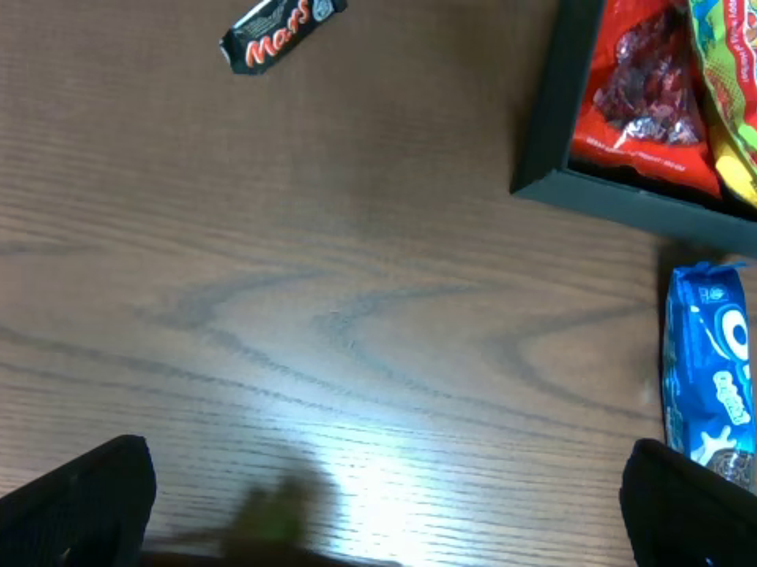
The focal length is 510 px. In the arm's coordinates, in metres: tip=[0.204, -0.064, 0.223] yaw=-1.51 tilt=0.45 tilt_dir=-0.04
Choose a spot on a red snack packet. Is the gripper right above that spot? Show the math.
Red snack packet: at (641, 131)
Spot straight below the gripper: (364, 334)
Offset right in the image ≈ 0.156 m
Offset up in the image ≈ 0.122 m
Image right, in the arm's axes = (cos(yaw), sin(yaw)) = (cos(-1.51), sin(-1.51)) = (0.061, -0.998)
Image up, in the arm's axes = (-sin(yaw), cos(yaw)) = (0.998, 0.061)
Move = offset right × image right + offset up × image up = 0.156 × (0.061, -0.998) + 0.122 × (0.998, 0.061) = (0.131, -0.148) m
New position = tip + move = (0.204, -0.064) + (0.131, -0.148) = (0.335, -0.212) m
Length of the move = √(0.131² + (-0.148)²) = 0.198 m
Lined up (within 0.02 m)? 0.198 ≥ 0.02, so no
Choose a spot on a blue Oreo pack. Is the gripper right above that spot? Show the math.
Blue Oreo pack: at (707, 372)
Spot straight below the gripper: (364, 334)
Offset right in the image ≈ 0.201 m
Offset up in the image ≈ -0.017 m
Image right, in the arm's axes = (cos(yaw), sin(yaw)) = (cos(-1.51), sin(-1.51)) = (0.061, -0.998)
Image up, in the arm's axes = (-sin(yaw), cos(yaw)) = (0.998, 0.061)
Move = offset right × image right + offset up × image up = 0.201 × (0.061, -0.998) + (-0.017) × (0.998, 0.061) = (-0.005, -0.202) m
New position = tip + move = (0.204, -0.064) + (-0.005, -0.202) = (0.199, -0.266) m
Length of the move = √((-0.005)² + (-0.202)²) = 0.202 m
Lined up (within 0.02 m)? 0.202 ≥ 0.02, so no
